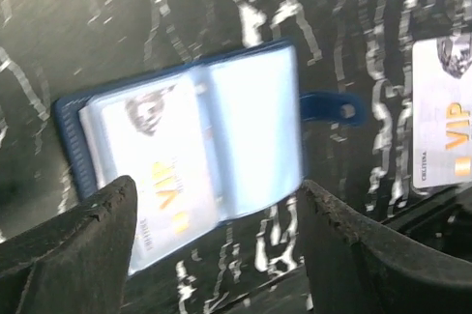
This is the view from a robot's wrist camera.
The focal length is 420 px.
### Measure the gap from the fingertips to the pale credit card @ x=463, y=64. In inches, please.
roughly 5.9 inches

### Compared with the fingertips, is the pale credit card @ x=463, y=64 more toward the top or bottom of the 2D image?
top

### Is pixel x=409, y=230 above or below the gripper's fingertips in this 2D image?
below

